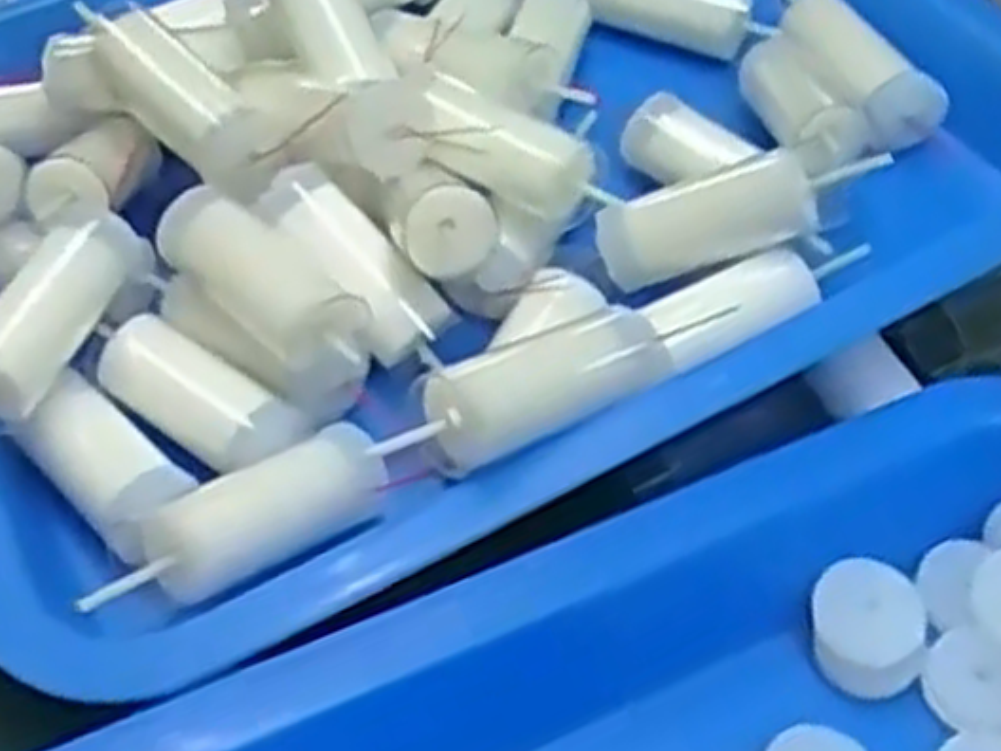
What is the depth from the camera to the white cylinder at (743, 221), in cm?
32.8
